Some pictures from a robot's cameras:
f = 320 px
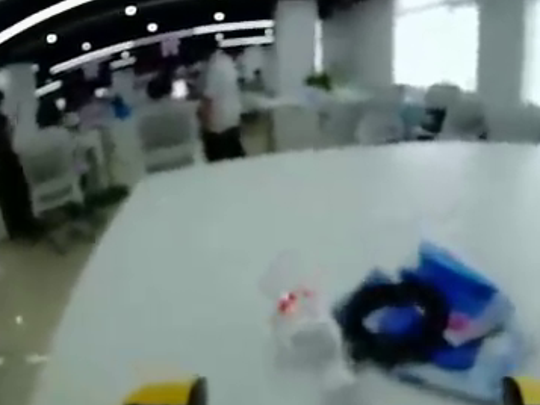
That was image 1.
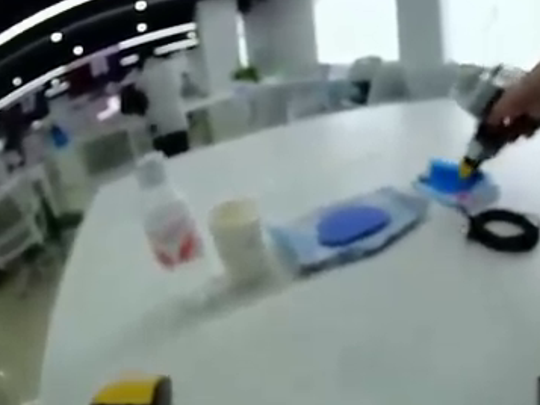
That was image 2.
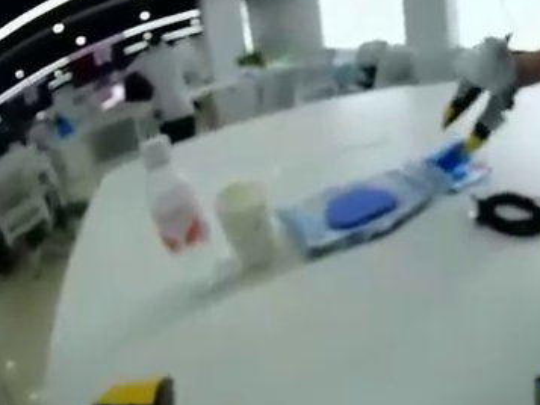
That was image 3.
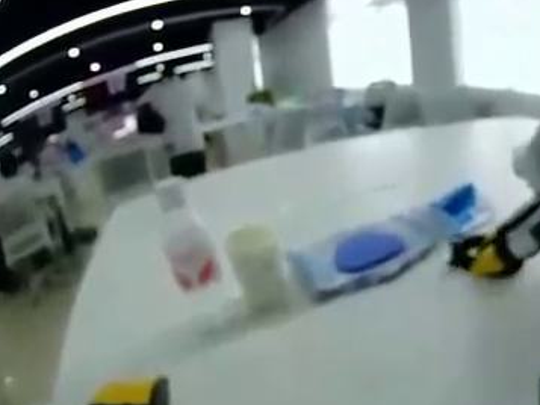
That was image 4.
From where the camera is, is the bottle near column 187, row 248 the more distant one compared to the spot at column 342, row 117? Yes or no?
no
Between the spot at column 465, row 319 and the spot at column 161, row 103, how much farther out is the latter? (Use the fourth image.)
92.4 inches
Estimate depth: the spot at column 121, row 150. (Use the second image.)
87.2 inches
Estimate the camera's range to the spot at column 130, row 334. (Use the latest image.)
15.1 inches
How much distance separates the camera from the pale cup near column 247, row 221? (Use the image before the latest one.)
13.9 inches
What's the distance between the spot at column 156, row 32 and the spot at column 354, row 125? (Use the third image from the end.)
236.4 inches
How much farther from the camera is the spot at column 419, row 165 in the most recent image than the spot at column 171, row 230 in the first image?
8.5 inches
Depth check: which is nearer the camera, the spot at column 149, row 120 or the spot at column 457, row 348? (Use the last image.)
the spot at column 457, row 348
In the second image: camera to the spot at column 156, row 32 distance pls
214.3 inches
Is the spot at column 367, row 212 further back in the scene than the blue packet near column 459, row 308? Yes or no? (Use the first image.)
yes
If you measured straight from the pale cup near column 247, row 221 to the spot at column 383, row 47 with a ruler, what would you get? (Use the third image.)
119.1 inches
